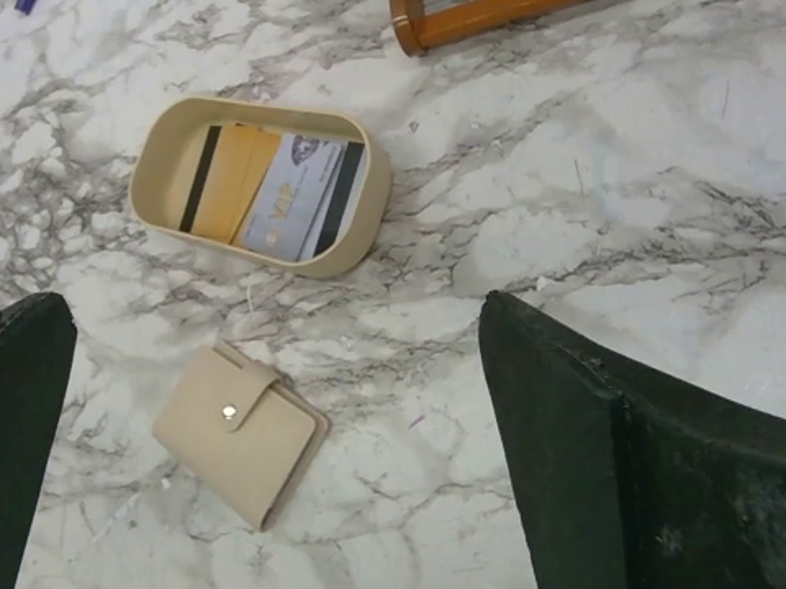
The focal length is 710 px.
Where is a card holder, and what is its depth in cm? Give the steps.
Pixel: (238, 427)
Endpoints: (198, 476), (281, 383)
Size in the image = √((281 - 198)² + (476 - 383)²) = 125 px
Real size ≈ 7.8 cm
Distance = focal length × real size / size in the image = 710 × 7.8 / 125 = 44.3 cm
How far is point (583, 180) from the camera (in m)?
0.40
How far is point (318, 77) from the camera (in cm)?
51.6
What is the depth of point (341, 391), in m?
0.43
